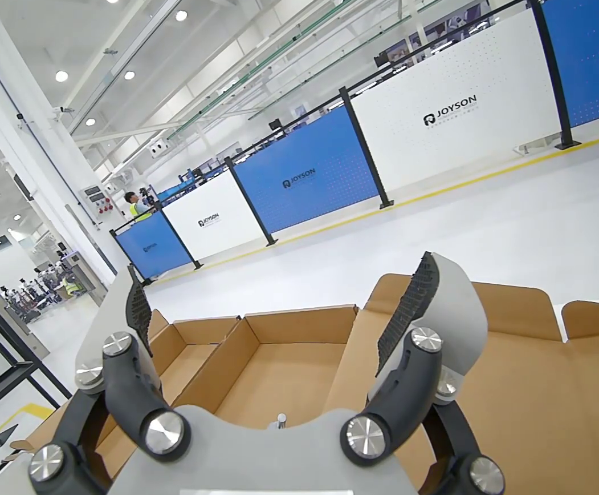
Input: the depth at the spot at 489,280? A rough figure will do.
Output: Close to 127 centimeters.
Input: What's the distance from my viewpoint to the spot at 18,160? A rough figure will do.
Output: Maybe 233 centimeters.
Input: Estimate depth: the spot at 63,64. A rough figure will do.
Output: Somewhere near 318 centimeters.
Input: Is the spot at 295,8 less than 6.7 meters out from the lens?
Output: yes
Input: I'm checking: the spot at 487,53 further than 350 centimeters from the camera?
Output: no
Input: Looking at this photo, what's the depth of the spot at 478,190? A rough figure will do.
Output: It's 207 centimeters away.
